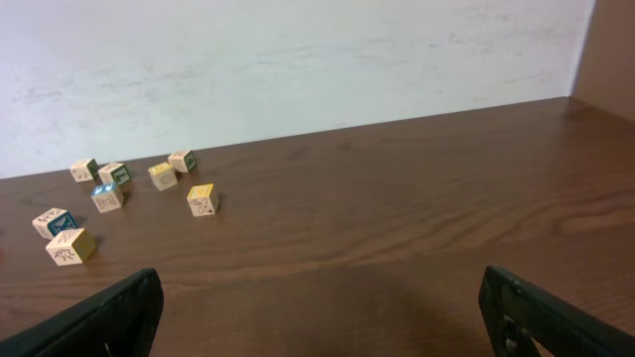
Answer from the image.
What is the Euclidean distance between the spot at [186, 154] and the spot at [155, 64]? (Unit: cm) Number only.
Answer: 15.8
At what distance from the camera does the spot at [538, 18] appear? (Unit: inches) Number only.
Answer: 21.5
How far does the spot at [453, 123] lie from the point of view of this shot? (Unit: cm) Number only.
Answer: 57.9
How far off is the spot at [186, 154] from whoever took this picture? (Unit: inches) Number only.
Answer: 20.8
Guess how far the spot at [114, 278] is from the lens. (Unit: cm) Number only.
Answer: 34.4
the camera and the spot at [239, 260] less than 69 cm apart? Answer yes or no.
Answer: Yes
